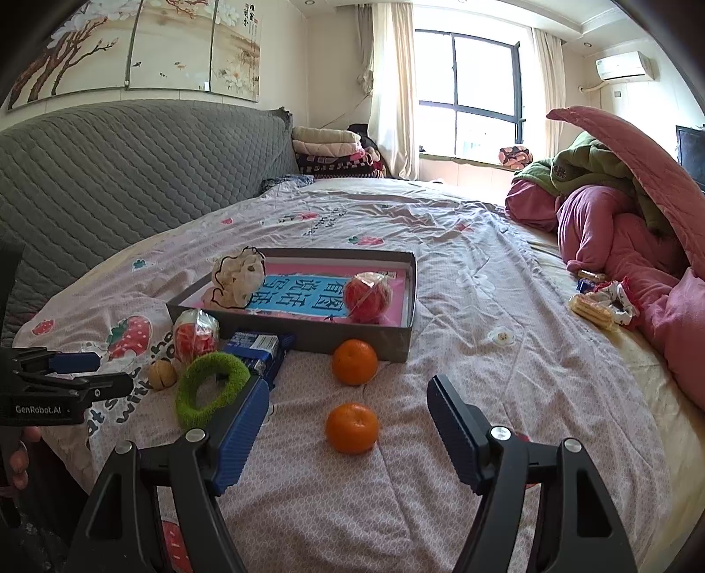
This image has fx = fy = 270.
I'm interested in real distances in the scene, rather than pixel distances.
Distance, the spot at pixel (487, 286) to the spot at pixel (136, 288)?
63.3 cm
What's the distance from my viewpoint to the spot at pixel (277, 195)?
103.4 cm
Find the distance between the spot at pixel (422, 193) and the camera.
121.1 cm
